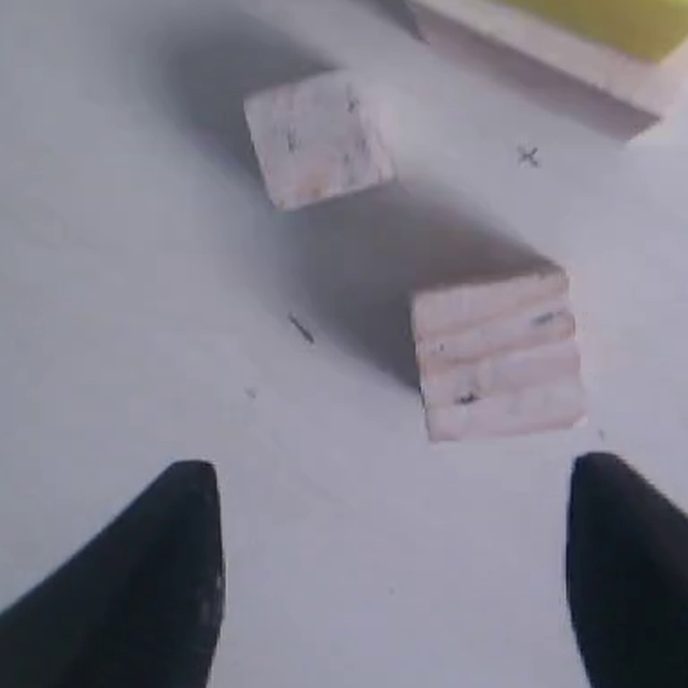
**Width across the smallest cube at pixel (x=318, y=140), please. Use mm. No need to be exact.**
Somewhere near 40mm.

**How far into the scene is the smallest cube at pixel (x=318, y=140), counting from the camera (mm)? No need to be exact.**
285mm, roughly.

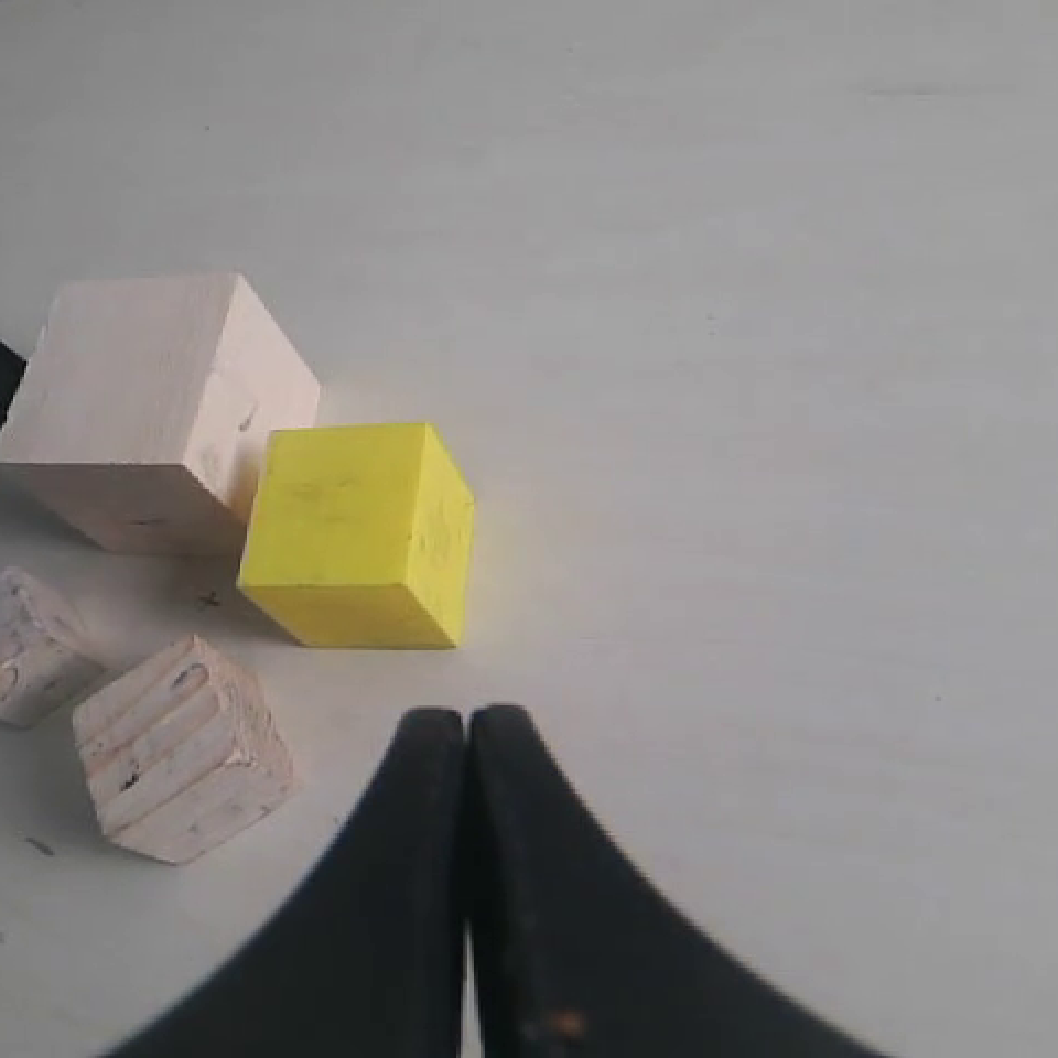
**Width across the yellow cube at pixel (x=355, y=560), please. Use mm. No need to be exact.**
Somewhere near 80mm.

**How far into the scene is the base cube at pixel (x=159, y=384), counting from the camera (mm)? No need to be exact.**
379mm, roughly.

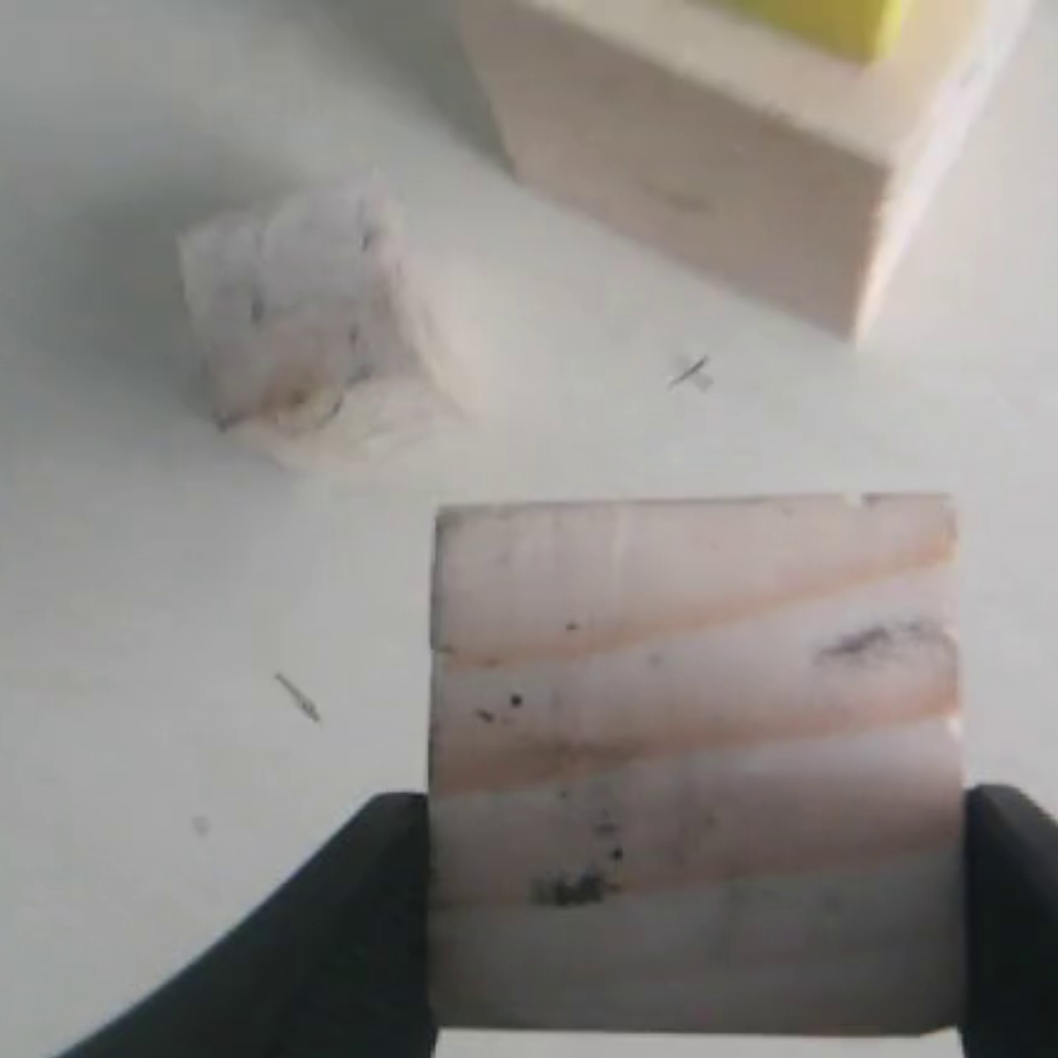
**How far into the scene is the yellow cube at pixel (x=845, y=38), counting from the camera (mm)? No need to be exact.**
169mm, roughly.

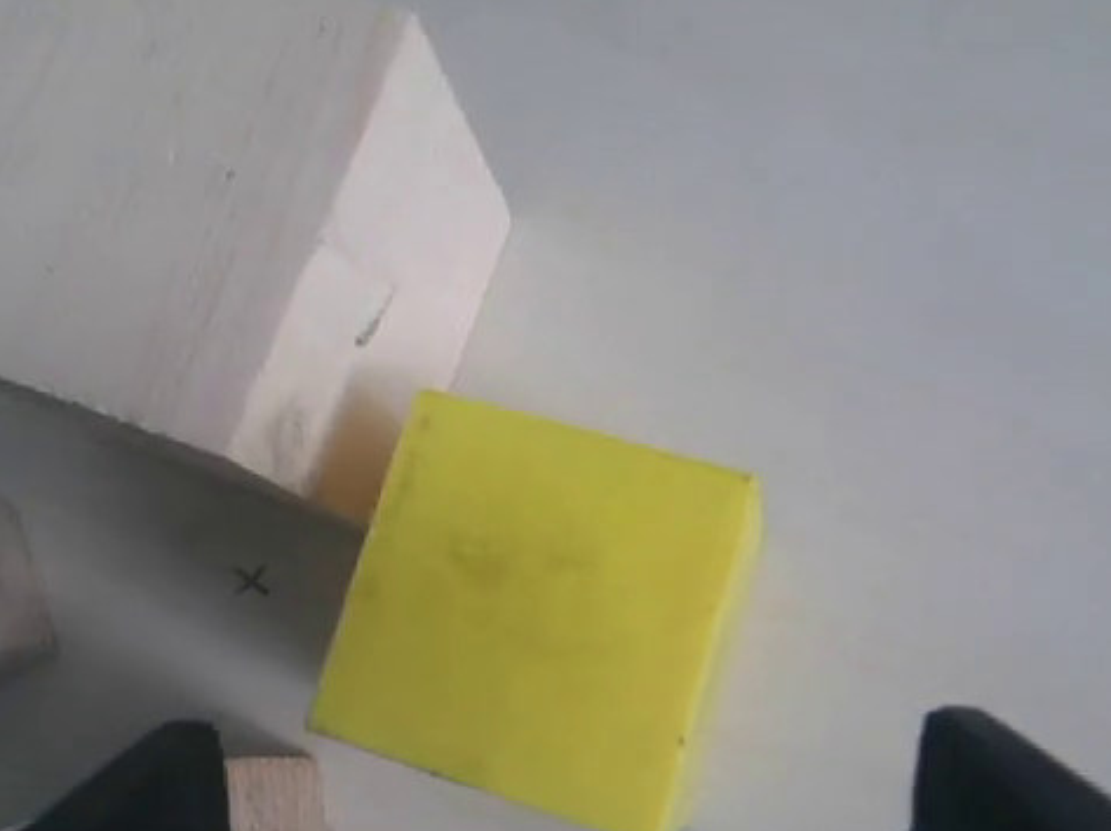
**How far into the scene is the yellow cube, counting from the camera (mm)? No need to be exact.**
182mm, roughly.

